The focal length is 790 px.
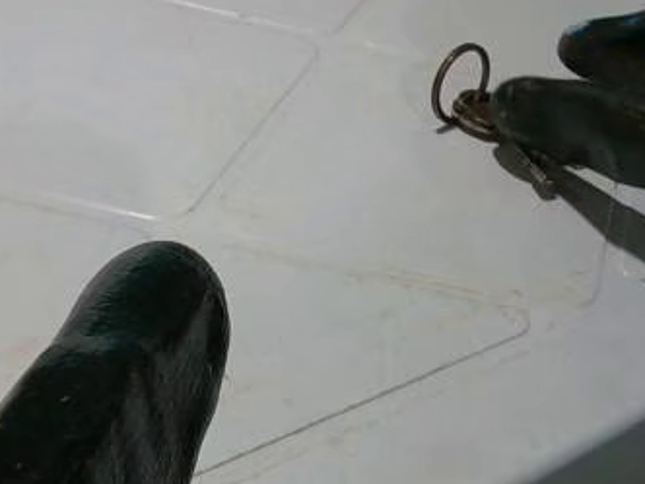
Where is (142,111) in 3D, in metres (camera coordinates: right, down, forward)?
(-0.051, -0.037, 0.234)

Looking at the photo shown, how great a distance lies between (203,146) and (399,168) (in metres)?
0.056

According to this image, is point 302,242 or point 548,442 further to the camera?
point 302,242

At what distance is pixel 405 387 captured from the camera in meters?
0.172

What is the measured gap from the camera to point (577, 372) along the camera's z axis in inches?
7.04

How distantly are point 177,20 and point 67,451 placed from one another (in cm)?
23.0

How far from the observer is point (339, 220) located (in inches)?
8.21

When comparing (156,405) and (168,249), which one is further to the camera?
(168,249)

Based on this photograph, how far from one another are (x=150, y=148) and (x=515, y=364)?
115 mm

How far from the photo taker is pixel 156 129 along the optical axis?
0.230m

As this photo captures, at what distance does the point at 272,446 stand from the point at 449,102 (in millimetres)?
137

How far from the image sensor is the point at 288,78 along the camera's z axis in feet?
0.833

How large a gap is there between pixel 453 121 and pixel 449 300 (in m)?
0.076

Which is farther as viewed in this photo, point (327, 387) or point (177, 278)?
point (327, 387)

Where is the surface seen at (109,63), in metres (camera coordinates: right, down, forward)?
(-0.064, -0.054, 0.250)

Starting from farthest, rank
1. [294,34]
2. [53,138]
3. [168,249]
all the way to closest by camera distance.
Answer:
[294,34] → [53,138] → [168,249]

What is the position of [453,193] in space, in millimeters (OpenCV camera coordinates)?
(37, -14, 221)

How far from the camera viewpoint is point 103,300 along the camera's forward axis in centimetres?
8.6

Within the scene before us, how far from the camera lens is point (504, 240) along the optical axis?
8.23 inches

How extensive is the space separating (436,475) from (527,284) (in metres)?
0.062

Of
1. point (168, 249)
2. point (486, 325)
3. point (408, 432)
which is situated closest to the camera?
point (168, 249)

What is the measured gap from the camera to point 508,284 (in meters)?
0.197

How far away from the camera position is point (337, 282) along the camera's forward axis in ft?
0.633
